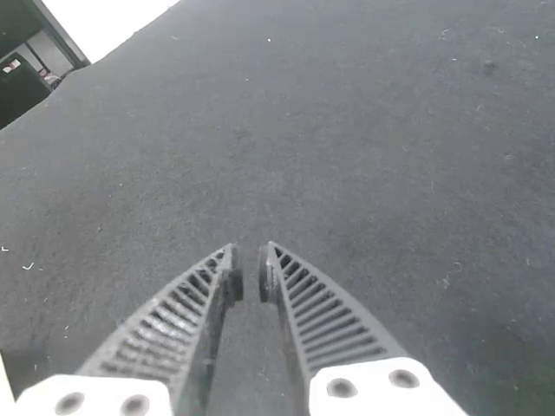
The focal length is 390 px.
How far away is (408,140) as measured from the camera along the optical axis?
22.6cm

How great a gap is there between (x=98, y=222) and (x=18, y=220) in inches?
3.00

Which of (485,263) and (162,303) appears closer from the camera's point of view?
(162,303)

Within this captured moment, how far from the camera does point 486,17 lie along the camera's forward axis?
0.257m

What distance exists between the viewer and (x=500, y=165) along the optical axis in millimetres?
201

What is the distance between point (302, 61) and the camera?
29.0 centimetres

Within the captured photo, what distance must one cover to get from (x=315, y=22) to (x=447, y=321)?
0.241 m

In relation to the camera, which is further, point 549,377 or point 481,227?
point 481,227

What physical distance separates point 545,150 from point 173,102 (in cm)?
24.9

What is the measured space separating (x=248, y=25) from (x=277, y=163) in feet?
0.511

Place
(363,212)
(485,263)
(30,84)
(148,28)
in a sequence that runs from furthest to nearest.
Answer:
(30,84) → (148,28) → (363,212) → (485,263)

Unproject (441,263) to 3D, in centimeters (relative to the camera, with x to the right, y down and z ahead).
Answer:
(7.9, 2.9, 18.5)

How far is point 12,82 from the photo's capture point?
2.496m

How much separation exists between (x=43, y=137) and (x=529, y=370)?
374 mm

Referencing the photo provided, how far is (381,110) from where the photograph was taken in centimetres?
24.3

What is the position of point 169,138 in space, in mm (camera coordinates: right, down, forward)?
(-76, -48, 291)

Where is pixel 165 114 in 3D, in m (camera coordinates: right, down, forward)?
(-0.084, -0.069, 0.307)

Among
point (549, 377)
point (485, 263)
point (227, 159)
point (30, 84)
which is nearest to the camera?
point (549, 377)

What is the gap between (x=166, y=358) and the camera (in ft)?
0.294

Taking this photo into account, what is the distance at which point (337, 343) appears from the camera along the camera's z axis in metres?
0.095

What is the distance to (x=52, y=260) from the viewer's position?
0.865 ft

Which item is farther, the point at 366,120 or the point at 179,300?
the point at 366,120

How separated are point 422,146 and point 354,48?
3.96 inches
